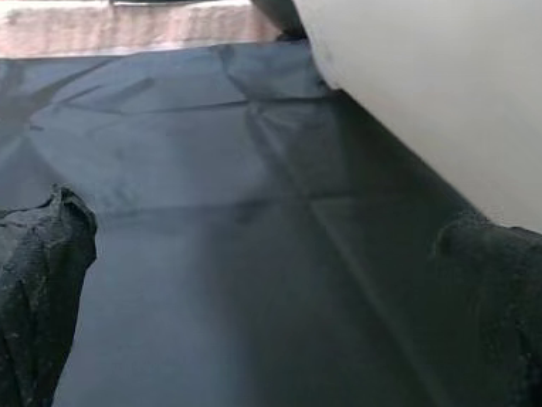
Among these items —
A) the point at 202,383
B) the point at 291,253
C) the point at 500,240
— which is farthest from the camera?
the point at 291,253

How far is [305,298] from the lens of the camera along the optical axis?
290 mm

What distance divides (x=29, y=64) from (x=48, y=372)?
600 millimetres

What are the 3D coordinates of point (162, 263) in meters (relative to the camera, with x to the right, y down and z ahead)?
(-0.058, 0.032, 0.309)

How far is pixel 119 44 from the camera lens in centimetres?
96.8

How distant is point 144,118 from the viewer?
483 millimetres

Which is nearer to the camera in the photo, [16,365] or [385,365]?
[16,365]

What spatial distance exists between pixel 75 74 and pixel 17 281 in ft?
1.83

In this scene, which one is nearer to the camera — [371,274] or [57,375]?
[57,375]

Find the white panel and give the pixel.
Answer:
(485, 3)

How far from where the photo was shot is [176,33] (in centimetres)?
97.9

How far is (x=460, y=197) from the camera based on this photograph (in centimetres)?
38.4

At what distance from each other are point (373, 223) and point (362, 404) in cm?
13.9

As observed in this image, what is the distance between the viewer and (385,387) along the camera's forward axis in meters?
0.24

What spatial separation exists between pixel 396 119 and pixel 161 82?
0.811 feet

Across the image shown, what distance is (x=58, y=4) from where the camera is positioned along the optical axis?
91.9 centimetres

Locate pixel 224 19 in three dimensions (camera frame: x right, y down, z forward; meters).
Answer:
(-0.081, -0.324, 0.987)

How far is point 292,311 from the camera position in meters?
0.28
